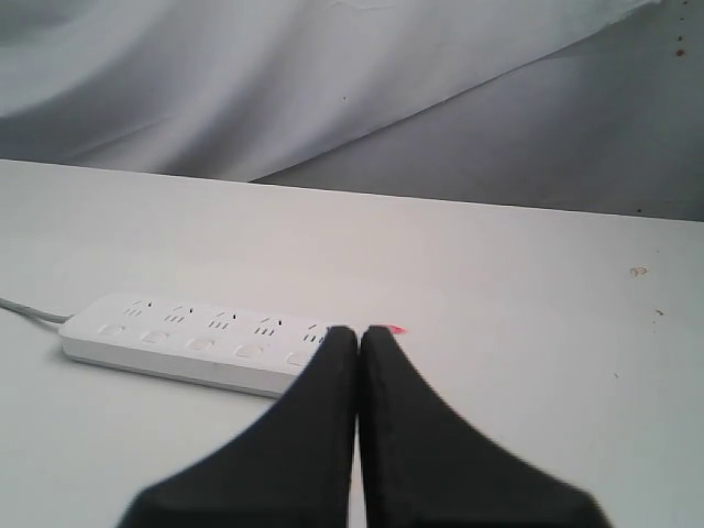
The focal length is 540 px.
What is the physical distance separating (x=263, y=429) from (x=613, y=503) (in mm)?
310

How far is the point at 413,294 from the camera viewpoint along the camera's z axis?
52.0 centimetres

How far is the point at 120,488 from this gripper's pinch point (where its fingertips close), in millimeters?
288

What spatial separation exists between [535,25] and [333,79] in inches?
11.85

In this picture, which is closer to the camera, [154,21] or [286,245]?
[286,245]

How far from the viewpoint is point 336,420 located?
78mm

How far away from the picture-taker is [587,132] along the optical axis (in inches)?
32.14

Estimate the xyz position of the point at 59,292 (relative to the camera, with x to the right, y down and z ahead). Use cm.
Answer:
(-30.0, 5.2, 56.4)

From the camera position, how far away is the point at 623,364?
0.413m

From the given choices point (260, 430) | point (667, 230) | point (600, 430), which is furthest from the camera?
point (667, 230)

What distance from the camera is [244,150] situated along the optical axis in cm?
94.4

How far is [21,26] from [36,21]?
3.4 centimetres

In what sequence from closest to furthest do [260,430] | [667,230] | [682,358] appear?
[260,430]
[682,358]
[667,230]

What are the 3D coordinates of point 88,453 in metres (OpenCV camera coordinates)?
(-0.175, 0.142, 0.366)

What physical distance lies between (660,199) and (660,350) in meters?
0.496

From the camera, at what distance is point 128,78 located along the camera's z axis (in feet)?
3.009

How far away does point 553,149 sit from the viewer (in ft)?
2.747

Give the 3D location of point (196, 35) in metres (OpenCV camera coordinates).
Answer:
(-0.243, -0.323, 0.858)

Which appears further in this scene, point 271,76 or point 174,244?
point 271,76

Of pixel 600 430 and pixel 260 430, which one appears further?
pixel 600 430

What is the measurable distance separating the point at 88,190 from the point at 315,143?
1.180 ft

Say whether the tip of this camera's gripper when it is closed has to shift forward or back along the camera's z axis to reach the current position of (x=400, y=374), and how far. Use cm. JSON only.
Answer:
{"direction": "back", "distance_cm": 2.6}

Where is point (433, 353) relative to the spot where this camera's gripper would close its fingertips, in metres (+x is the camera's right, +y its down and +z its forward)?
(0.065, 0.057, 0.318)

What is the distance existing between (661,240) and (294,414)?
0.607 metres

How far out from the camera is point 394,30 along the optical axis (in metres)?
0.800

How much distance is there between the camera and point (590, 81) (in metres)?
0.784

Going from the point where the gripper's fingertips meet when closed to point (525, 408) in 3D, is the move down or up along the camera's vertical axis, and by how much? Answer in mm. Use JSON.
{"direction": "down", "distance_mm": 83}
